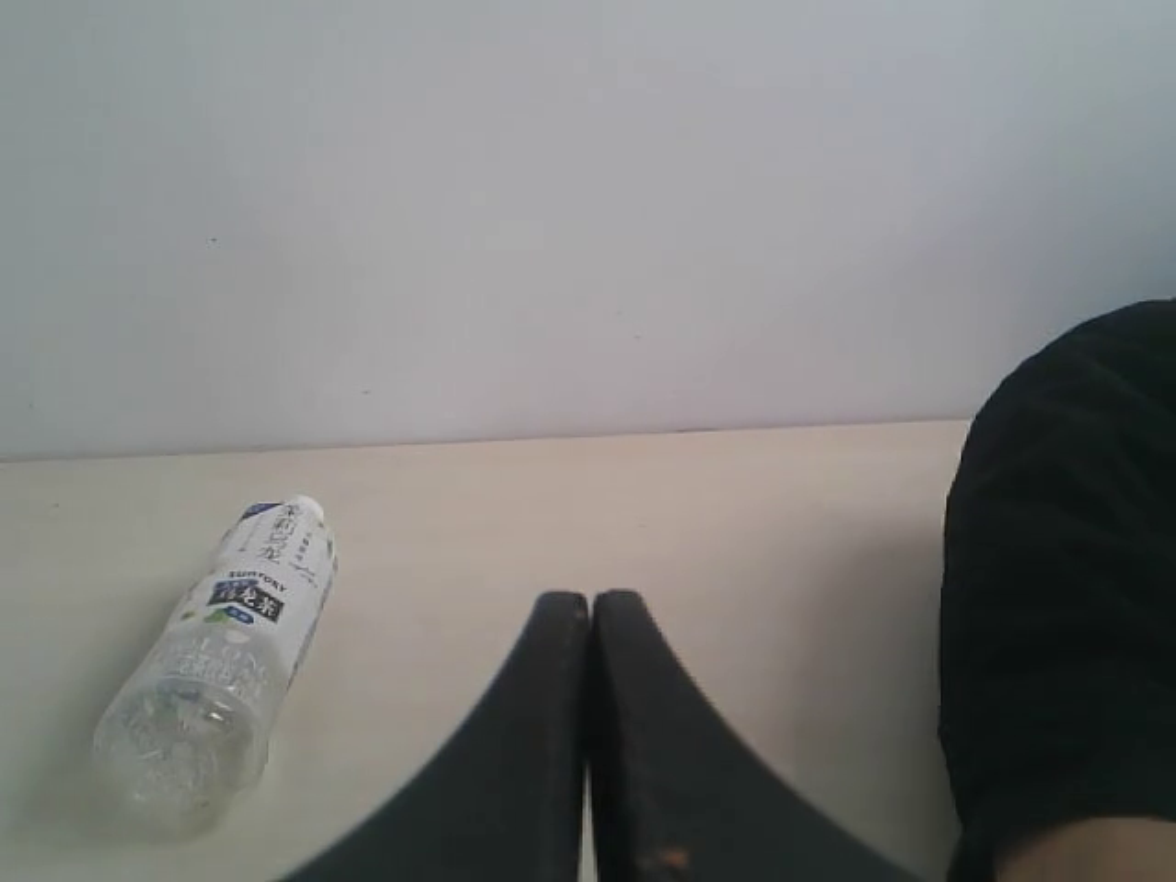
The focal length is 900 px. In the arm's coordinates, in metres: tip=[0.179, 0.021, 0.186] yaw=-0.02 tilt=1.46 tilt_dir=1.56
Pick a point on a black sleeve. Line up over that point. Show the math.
Black sleeve: at (1064, 607)
Where the gripper would land: below the image
Offset right in the image ≈ 0.155 m
Offset up in the image ≈ 0.148 m
Image right, in the arm's axes = (cos(yaw), sin(yaw)) = (cos(-0.02), sin(-0.02)) = (1.000, -0.020)
Image up, in the arm's axes = (-sin(yaw), cos(yaw)) = (0.020, 1.000)
Move = offset right · image right + offset up · image up = 0.155 · (1.000, -0.020) + 0.148 · (0.020, 1.000) = (0.158, 0.145) m
Goal = tip + move = (0.179, 0.021) + (0.158, 0.145) = (0.337, 0.166) m
Distance to move = √(0.158² + 0.145²) = 0.214 m
Lined up before moving (within 0.02 m)? 0.214 ≥ 0.02, so no
